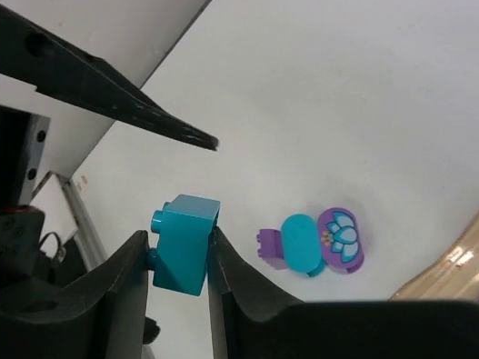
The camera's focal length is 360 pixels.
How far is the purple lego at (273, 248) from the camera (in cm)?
38.9
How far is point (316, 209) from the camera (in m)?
0.415
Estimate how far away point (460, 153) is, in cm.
34.6
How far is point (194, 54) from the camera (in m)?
0.656
